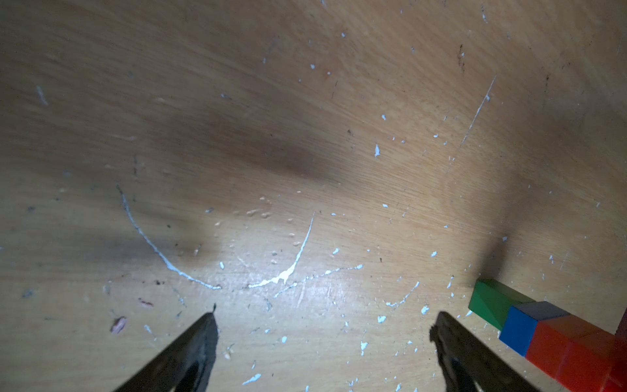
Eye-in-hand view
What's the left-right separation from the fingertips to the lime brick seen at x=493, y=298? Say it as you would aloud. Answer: Seventeen centimetres to the right.
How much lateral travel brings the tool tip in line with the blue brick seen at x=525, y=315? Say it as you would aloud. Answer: Seventeen centimetres to the right.
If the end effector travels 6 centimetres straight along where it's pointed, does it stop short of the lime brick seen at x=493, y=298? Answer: Yes.
